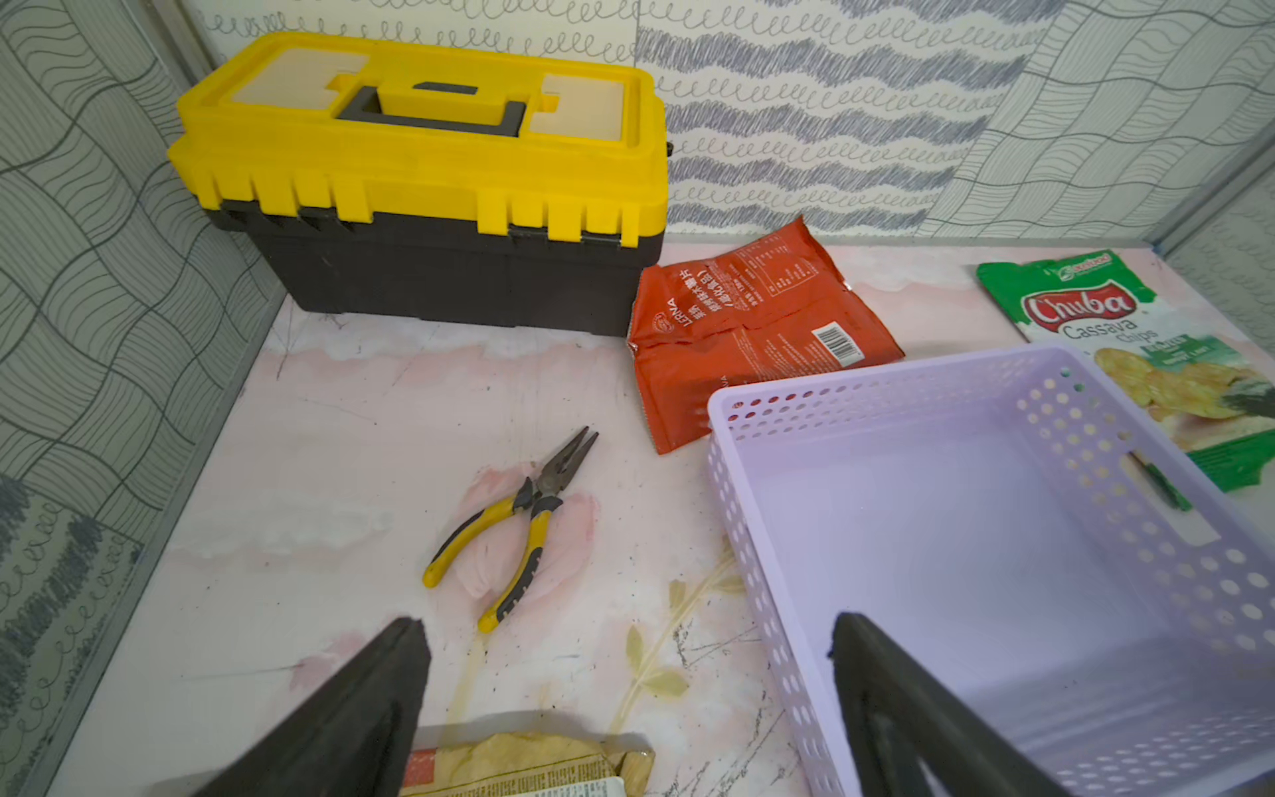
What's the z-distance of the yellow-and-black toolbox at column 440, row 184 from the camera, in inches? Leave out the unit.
12.5

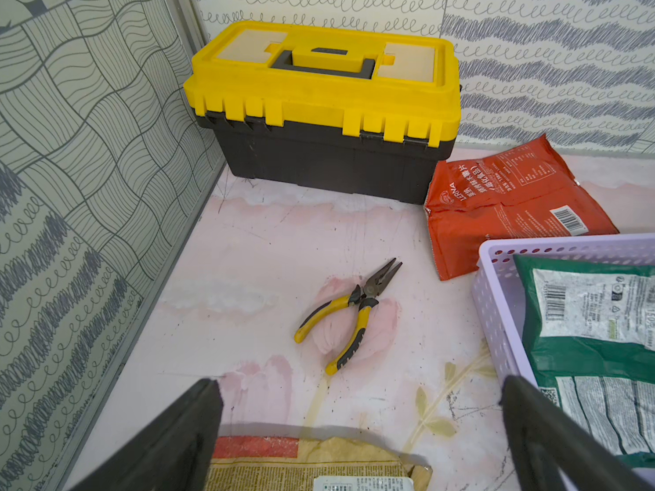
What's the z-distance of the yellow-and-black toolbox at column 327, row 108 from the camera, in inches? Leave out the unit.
14.1

